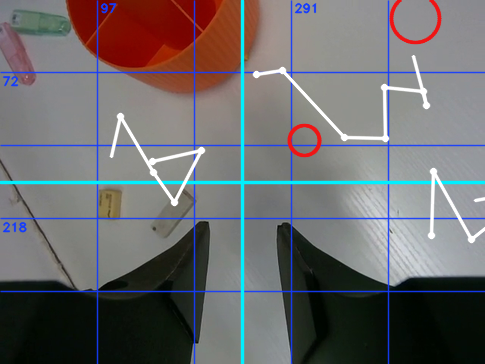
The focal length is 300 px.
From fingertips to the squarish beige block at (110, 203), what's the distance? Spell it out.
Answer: twenty-four centimetres
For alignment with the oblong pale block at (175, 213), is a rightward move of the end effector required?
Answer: no
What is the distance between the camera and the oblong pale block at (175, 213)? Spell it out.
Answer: thirty-one centimetres
